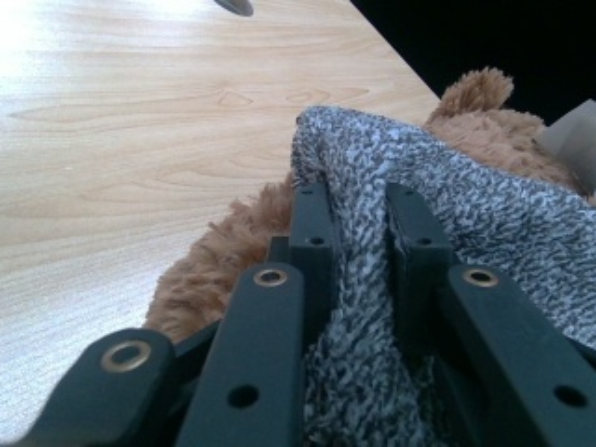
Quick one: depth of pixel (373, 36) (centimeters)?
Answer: 54.9
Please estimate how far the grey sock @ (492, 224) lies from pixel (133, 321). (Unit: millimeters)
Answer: 149
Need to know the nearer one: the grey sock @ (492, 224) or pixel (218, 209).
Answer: grey sock @ (492, 224)
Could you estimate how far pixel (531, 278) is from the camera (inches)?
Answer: 4.0
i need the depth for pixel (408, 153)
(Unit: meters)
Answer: 0.117
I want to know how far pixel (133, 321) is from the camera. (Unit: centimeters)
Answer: 17.9
